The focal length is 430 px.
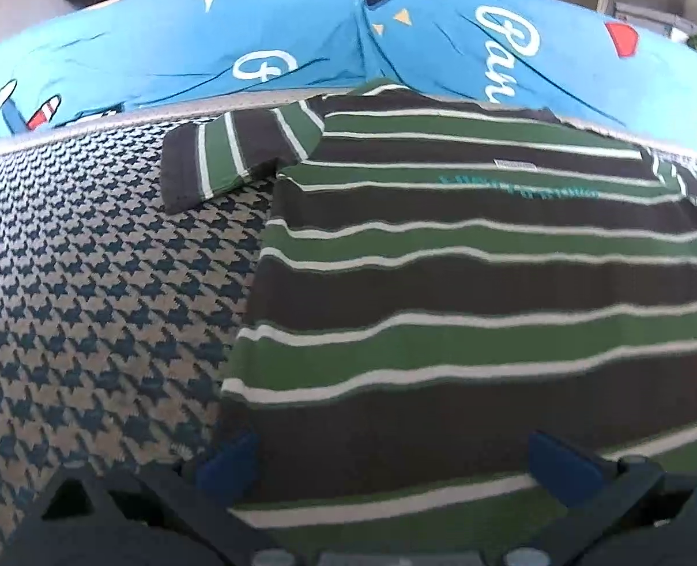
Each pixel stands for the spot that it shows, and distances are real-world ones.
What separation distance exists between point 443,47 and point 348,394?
44.7 centimetres

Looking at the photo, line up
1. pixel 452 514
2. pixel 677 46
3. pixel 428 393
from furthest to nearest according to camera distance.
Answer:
1. pixel 677 46
2. pixel 428 393
3. pixel 452 514

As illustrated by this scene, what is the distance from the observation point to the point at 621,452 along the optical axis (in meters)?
0.14

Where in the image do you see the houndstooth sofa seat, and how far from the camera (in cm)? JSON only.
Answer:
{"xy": [74, 310], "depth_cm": 21.8}

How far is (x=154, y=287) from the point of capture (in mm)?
231

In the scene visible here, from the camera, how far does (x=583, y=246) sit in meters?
0.26

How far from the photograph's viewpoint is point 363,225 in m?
0.26

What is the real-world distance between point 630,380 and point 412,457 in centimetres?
11.6

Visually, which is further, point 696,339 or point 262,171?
point 262,171

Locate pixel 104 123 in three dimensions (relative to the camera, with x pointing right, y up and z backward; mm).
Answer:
(-308, 206, -450)

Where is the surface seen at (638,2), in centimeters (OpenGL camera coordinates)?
(145.9, 159.7, -154.7)

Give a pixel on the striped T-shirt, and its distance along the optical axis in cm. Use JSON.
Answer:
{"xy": [477, 305], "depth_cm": 21.1}

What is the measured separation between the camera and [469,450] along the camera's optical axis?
0.484ft

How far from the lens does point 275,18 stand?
440 millimetres

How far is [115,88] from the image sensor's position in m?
0.46

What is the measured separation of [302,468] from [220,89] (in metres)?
0.47

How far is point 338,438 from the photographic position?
0.15 metres

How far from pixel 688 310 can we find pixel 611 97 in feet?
1.29

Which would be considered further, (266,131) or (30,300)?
(266,131)
